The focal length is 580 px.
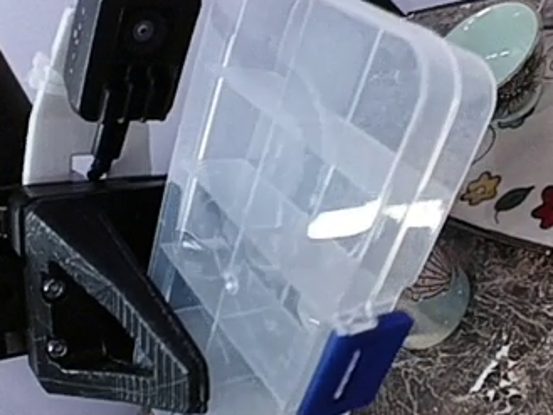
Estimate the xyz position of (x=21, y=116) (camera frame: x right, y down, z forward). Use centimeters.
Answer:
(-10.4, -3.7, 21.6)

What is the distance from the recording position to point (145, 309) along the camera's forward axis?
14.6cm

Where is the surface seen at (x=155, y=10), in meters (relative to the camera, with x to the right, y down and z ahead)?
(-0.038, -0.061, 0.169)

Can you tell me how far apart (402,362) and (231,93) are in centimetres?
33.6

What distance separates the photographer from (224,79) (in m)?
0.123

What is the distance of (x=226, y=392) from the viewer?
0.431ft

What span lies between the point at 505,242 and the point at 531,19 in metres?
0.178

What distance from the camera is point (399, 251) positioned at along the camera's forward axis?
3.94 inches

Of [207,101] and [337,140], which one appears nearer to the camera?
[337,140]

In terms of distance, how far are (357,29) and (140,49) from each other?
3.97 inches

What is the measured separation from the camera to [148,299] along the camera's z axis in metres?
0.148

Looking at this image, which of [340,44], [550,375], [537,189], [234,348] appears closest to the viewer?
[340,44]

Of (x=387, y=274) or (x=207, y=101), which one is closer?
(x=387, y=274)

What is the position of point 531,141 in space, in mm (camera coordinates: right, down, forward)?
(200, -52, 419)

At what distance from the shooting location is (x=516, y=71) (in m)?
0.382

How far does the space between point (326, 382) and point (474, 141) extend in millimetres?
54

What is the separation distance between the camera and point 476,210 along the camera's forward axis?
0.418m

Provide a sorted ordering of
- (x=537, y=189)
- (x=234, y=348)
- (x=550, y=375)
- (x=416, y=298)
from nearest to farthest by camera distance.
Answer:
(x=234, y=348) < (x=550, y=375) < (x=416, y=298) < (x=537, y=189)

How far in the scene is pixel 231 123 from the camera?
12.2cm

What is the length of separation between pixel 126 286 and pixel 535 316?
28.6 centimetres

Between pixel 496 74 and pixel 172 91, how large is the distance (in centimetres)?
35.2

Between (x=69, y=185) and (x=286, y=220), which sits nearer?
(x=286, y=220)

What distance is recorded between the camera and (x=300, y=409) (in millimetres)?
113
